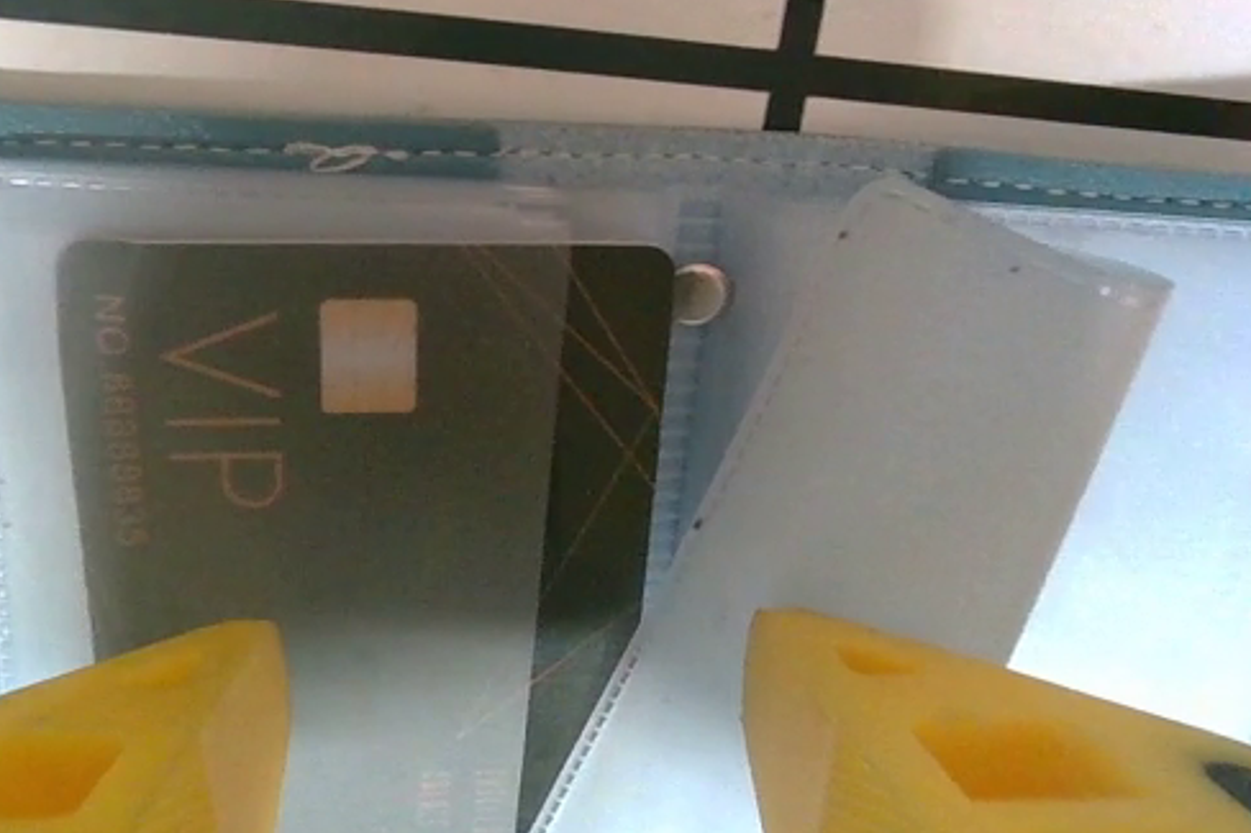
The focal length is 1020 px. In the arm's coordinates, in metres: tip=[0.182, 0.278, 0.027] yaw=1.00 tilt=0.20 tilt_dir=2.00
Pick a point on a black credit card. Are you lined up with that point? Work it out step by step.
Black credit card: at (370, 447)
Going straight down, the gripper lands at: (512, 655)
Gap right in the picture ≈ -0.012 m
Gap up in the picture ≈ 0.023 m
Picture right, in the arm's axes = (cos(yaw), sin(yaw)) = (cos(1.00), sin(1.00)) = (0.540, 0.841)
Picture up, in the arm's axes = (-sin(yaw), cos(yaw)) = (-0.841, 0.540)
Move = gap right · picture right + gap up · picture up = -0.012 · (0.540, 0.841) + 0.023 · (-0.841, 0.540) = (-0.026, 0.002) m
Goal = tip + move = (0.182, 0.278) + (-0.026, 0.002) = (0.156, 0.280) m
Length of the move = √((-0.026)² + 0.002²) = 0.026 m
Lined up (within 0.02 m)? 0.026 ≥ 0.02, so no
